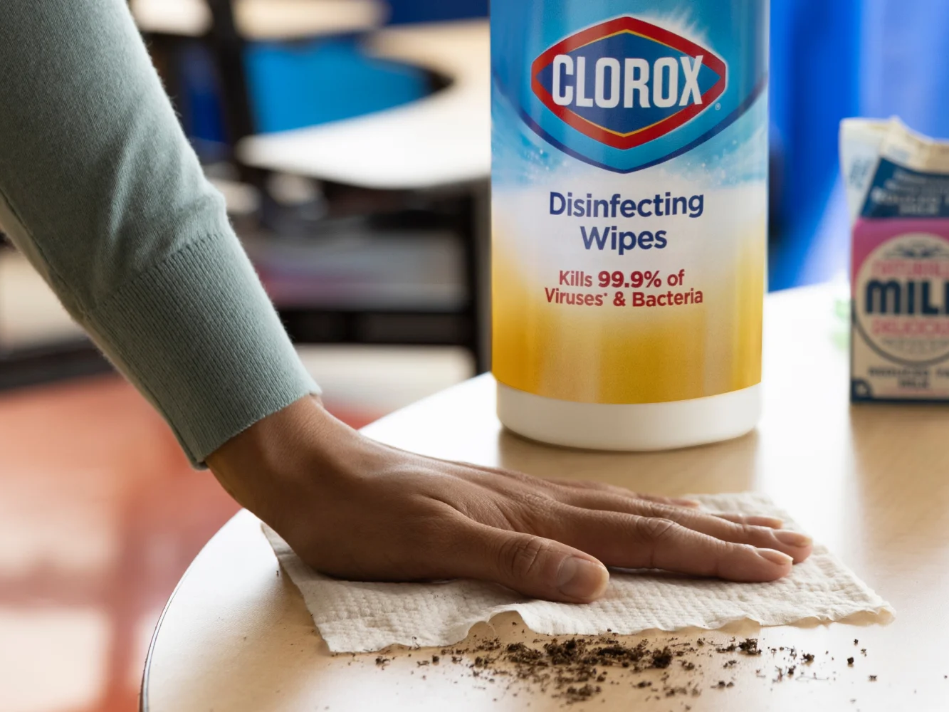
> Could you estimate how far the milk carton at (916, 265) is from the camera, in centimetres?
101.5 centimetres
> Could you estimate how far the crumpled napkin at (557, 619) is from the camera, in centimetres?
82.1 centimetres
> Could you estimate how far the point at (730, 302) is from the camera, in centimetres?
95.4 centimetres
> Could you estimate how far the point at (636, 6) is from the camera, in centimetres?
90.7 centimetres
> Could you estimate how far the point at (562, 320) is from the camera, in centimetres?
94.0 centimetres
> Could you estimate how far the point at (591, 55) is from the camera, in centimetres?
91.0 centimetres
